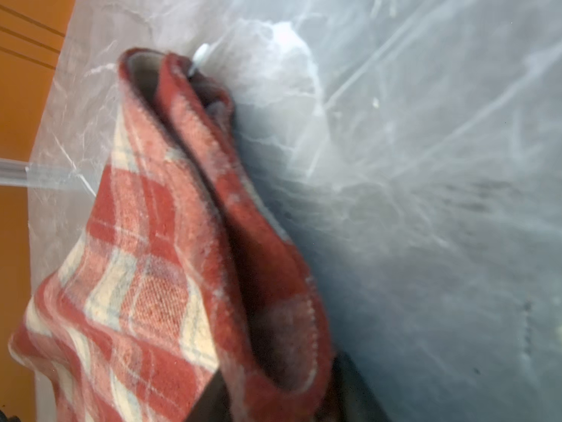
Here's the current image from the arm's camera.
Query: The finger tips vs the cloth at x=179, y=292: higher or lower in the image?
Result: The finger tips are lower in the image.
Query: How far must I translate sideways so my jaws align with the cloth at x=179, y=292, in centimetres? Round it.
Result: Approximately 5 cm left.
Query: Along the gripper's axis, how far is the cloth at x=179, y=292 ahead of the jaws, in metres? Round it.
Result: Around 0.04 m forward.
